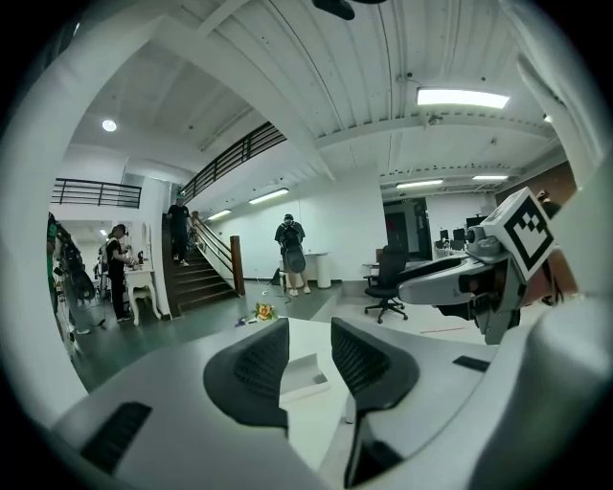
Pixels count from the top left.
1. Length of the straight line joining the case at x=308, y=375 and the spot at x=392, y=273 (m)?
2.29 meters
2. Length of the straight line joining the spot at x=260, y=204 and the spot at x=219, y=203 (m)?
1.27 meters
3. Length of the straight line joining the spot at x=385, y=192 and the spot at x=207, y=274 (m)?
5.18 meters
